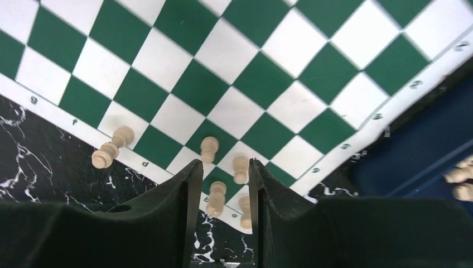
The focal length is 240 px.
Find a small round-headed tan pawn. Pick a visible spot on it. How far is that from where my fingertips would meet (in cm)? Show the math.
Where the fingertips would meet: pixel (224, 165), depth ~ 14.9 cm
Small round-headed tan pawn: pixel (216, 203), depth ~ 22.5 cm
Ahead = object depth - fingertip depth = 22.5 - 14.9 = 7.6 cm
Right of the fingertips ~ -1.1 cm
Down from the fingertips ~ 4.5 cm
Straight-line distance = sqrt(ahead**2 + right**2 + down**2) = sqrt(7.6**2 + (-1.1)**2 + 4.5**2) = 8.9 cm
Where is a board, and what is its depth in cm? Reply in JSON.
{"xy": [288, 76], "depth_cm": 19.4}
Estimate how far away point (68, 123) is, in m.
0.22
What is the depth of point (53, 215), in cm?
3.3
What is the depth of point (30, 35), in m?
0.19
